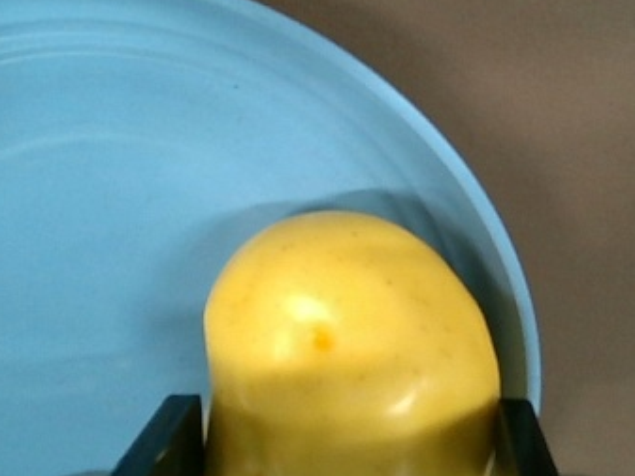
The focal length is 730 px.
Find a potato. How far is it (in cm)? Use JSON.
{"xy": [349, 435], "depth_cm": 13.6}
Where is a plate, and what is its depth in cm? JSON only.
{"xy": [21, 238], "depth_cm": 17.0}
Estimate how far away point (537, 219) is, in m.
0.179
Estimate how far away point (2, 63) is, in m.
0.155
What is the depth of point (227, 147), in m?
0.165
